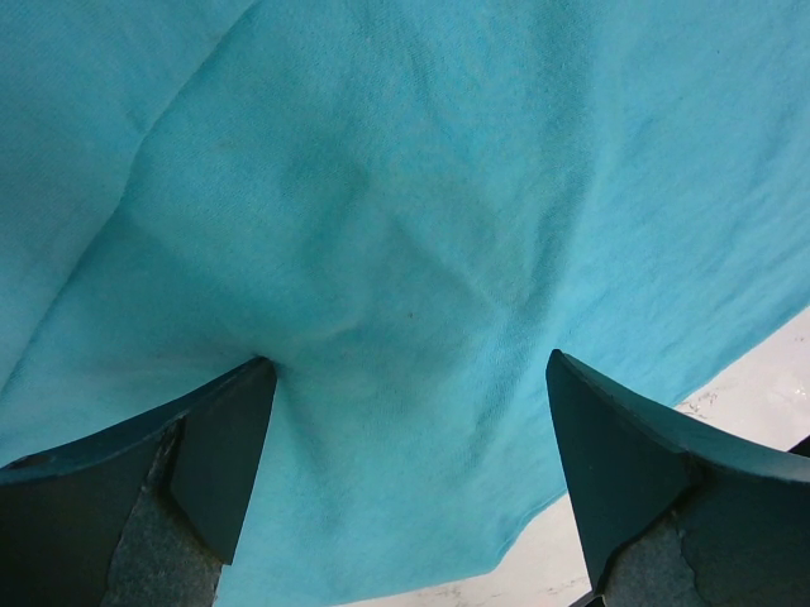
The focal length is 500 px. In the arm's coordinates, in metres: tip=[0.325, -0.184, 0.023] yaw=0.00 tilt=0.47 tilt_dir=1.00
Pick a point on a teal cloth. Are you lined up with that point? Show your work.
Teal cloth: at (398, 199)
Going straight down, the gripper lands at: (395, 342)
Gap right in the picture ~ 0.001 m
Gap up in the picture ~ 0.048 m
Picture right, in the arm's axes = (cos(yaw), sin(yaw)) = (cos(0.00), sin(0.00)) = (1.000, 0.000)
Picture up, in the arm's axes = (-sin(yaw), cos(yaw)) = (0.000, 1.000)
Move = gap right * picture right + gap up * picture up = 0.001 * (1.000, 0.000) + 0.048 * (0.000, 1.000) = (0.001, 0.048) m
New position = tip + move = (0.325, -0.184) + (0.001, 0.048) = (0.326, -0.136) m
Distance to move = sqrt(0.001**2 + 0.048**2) = 0.048 m
Lined up (within 0.02 m)? 0.048 >= 0.02, so no
